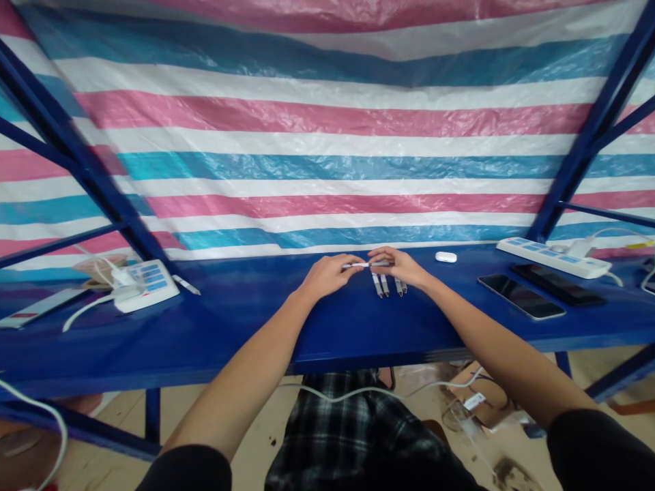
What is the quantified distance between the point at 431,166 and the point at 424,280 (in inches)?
16.89

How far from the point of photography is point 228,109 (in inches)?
18.42

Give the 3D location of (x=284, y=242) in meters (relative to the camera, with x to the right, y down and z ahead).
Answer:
(-0.122, -0.011, 0.649)

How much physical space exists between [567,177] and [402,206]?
430mm

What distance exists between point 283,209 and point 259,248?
7.32 inches

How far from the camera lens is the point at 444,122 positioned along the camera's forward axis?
499 mm

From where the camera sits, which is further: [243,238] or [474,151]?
[243,238]

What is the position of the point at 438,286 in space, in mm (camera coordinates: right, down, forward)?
(195, 95, 356)

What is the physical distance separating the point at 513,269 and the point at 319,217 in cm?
54.5

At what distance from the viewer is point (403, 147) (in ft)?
1.745

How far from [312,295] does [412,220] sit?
451 mm

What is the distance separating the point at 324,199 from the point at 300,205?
0.226 ft

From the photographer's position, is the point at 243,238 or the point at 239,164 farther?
the point at 243,238

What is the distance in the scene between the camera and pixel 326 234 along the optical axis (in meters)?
0.651

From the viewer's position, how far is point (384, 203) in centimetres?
60.7

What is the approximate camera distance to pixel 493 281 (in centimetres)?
74.9

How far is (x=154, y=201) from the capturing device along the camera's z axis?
62.1 cm

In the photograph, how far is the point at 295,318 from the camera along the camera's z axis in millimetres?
346

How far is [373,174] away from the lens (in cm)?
56.1

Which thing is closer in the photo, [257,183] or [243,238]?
[257,183]

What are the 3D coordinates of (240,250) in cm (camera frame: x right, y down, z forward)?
(-26.2, 2.1, 69.7)
